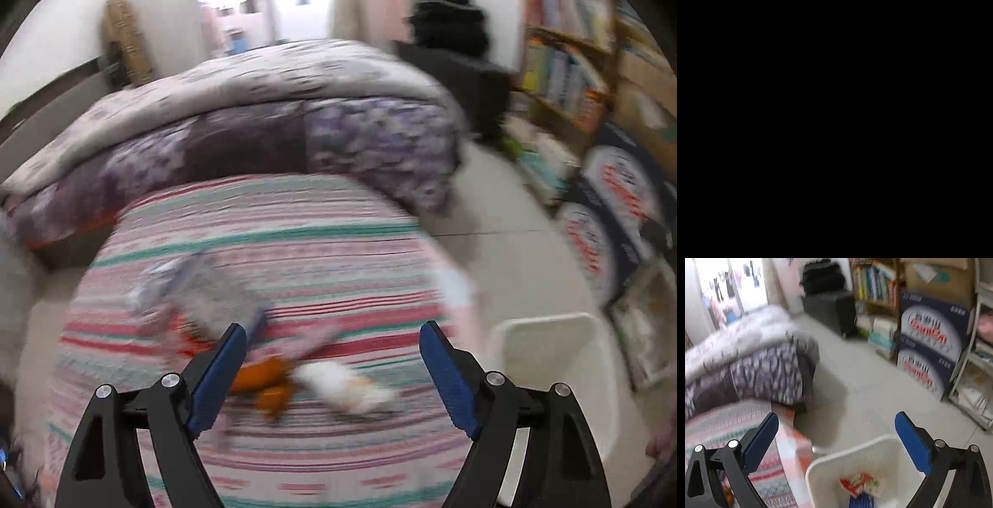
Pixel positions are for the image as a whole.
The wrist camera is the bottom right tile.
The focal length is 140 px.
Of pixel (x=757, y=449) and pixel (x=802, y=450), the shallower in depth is pixel (x=757, y=449).
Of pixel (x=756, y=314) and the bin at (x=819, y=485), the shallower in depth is the bin at (x=819, y=485).
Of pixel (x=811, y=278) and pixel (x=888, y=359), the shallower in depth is pixel (x=888, y=359).
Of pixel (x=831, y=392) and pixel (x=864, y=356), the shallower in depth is pixel (x=831, y=392).
